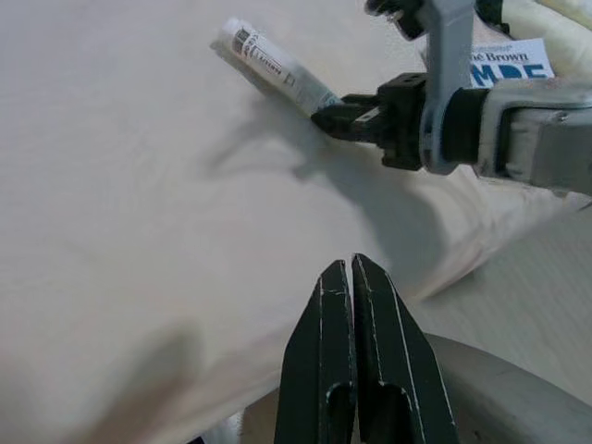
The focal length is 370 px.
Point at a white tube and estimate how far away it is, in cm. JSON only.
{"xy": [278, 68], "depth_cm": 28.5}
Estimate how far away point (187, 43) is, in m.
0.287
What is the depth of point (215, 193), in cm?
22.8
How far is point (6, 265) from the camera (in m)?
0.170
